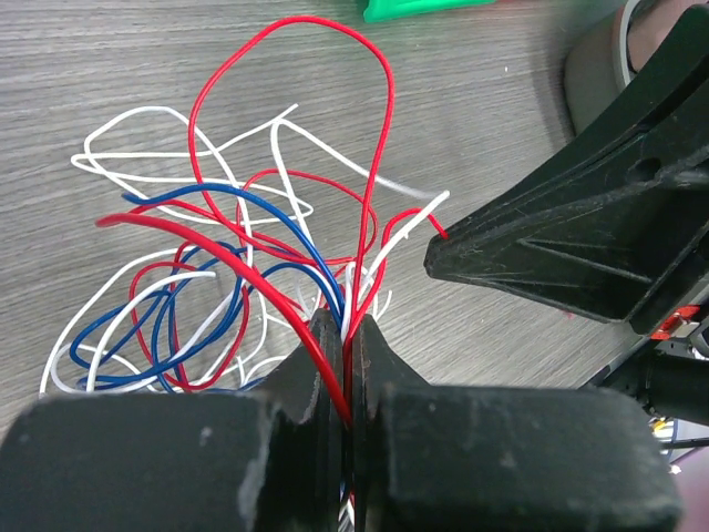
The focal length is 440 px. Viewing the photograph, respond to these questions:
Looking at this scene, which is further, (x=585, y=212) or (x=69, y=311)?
(x=69, y=311)

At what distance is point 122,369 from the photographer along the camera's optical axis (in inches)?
8.06

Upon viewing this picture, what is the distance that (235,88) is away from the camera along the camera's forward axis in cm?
23.4

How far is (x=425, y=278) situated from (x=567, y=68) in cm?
23.8

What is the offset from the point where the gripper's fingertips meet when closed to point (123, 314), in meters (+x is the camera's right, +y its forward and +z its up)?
(-0.096, 0.035, -0.001)

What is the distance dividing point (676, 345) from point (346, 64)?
0.459 metres

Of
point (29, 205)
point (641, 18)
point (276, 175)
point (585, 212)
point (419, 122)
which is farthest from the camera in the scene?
point (641, 18)

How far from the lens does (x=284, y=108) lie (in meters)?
0.249

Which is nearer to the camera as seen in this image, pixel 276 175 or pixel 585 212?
pixel 585 212

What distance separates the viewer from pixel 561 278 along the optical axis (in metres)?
0.172

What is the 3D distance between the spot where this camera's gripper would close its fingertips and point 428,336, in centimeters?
16.6

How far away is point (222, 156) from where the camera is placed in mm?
230

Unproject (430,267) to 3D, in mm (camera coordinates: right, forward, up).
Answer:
(30, 175, 0)

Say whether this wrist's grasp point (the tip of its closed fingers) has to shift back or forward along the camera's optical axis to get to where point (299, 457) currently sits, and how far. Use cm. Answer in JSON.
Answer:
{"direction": "back", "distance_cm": 10.1}

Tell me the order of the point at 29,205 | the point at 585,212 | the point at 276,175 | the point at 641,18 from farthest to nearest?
the point at 641,18, the point at 276,175, the point at 29,205, the point at 585,212

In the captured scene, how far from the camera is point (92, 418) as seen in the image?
3.2 cm

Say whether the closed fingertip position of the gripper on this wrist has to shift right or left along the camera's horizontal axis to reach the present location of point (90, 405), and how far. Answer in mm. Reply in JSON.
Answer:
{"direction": "left", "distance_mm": 17}

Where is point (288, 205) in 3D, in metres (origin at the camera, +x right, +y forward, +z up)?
(-0.038, 0.249, 0.036)

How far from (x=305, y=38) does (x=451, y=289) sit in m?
0.191

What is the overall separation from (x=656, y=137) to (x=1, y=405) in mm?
265

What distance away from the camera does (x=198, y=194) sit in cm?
22.2

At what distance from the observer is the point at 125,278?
20.6cm

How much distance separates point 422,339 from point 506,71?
227 mm

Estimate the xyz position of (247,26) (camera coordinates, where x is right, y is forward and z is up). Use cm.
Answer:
(-6.0, 23.7, 13.3)

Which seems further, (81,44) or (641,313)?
(81,44)

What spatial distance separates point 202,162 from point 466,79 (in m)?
0.211

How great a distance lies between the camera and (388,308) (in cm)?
28.6
